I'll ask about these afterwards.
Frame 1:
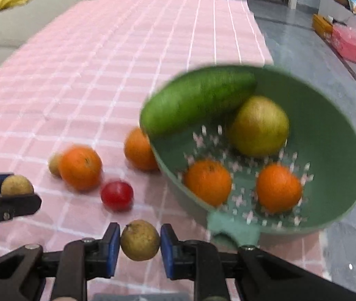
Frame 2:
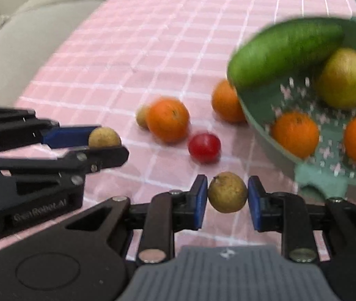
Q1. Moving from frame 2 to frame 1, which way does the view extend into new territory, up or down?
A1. up

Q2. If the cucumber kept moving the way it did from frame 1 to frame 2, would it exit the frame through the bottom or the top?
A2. the top

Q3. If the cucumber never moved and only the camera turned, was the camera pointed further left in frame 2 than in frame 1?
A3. yes

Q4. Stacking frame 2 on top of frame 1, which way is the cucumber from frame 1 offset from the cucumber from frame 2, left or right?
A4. left

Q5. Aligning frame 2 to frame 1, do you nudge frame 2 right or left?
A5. left

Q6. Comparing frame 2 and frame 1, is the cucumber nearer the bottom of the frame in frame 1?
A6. yes

